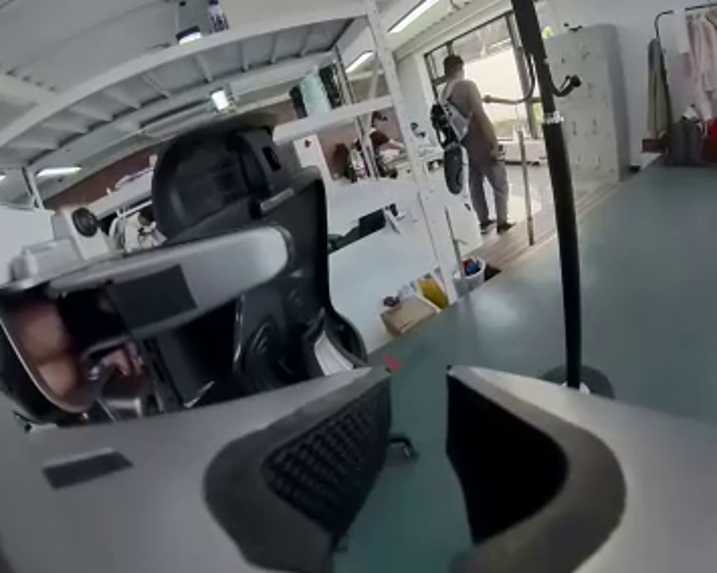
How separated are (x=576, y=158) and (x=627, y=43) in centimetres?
156.5

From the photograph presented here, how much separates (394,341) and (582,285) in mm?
1081

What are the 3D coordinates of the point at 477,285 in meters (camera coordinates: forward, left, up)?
(1.989, -0.806, -0.011)

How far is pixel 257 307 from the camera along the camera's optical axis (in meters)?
0.731

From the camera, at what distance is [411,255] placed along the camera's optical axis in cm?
169.9

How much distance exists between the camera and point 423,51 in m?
4.572

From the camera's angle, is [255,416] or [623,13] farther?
[623,13]

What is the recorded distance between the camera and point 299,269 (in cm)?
84.9

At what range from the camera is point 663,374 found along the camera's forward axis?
79.8 centimetres

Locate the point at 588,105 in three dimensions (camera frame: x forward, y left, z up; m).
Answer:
(2.518, -2.672, 2.049)

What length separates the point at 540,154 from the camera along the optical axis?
384.6 centimetres

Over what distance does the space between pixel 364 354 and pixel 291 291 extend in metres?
0.329

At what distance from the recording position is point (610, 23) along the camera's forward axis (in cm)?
187.0

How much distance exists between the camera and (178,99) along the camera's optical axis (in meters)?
1.507

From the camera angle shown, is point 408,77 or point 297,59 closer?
point 297,59

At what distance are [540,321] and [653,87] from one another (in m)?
3.012

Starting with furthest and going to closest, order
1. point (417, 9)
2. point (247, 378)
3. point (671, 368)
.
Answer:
point (417, 9) → point (671, 368) → point (247, 378)

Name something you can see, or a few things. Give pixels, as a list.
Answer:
- coat rack (544, 118)
